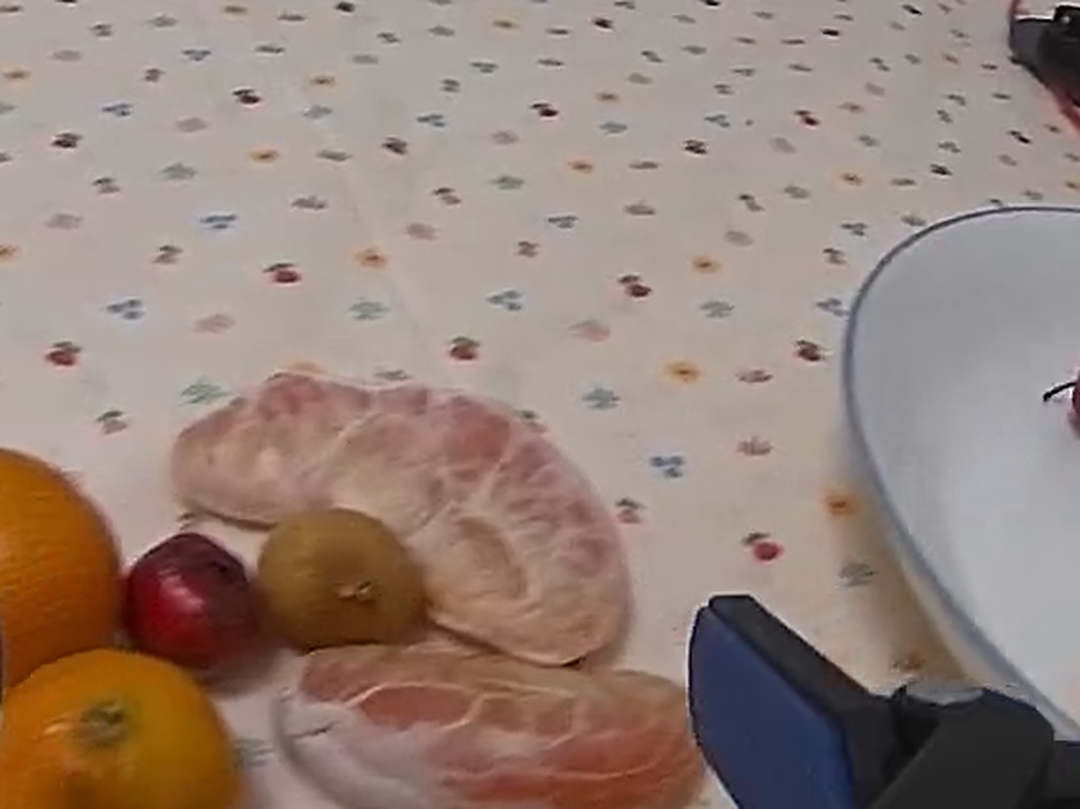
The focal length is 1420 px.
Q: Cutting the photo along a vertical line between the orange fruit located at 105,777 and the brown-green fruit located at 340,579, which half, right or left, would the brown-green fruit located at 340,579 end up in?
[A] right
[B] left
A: [A]
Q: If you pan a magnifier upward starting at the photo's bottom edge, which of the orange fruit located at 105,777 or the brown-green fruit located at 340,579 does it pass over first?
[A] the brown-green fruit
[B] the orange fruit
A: [B]
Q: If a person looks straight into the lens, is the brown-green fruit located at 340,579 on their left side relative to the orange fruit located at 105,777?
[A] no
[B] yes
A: [B]
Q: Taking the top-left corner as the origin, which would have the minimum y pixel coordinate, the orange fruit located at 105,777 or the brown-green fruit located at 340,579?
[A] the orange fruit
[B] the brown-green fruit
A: [B]
